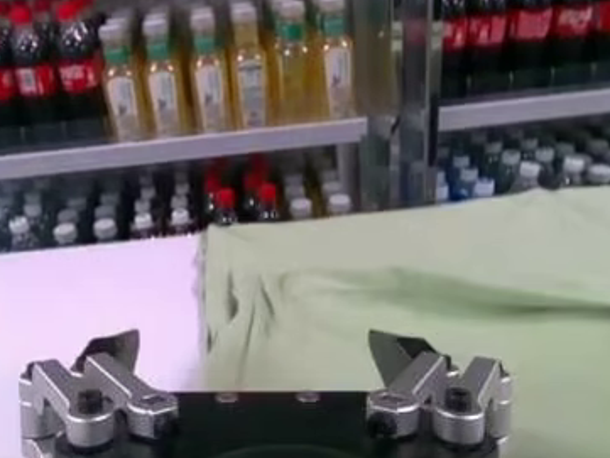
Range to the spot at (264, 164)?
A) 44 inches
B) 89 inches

A

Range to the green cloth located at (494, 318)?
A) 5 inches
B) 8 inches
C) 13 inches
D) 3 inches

C

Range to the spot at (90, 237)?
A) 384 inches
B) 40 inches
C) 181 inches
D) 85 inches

B

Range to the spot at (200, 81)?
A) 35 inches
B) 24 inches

A

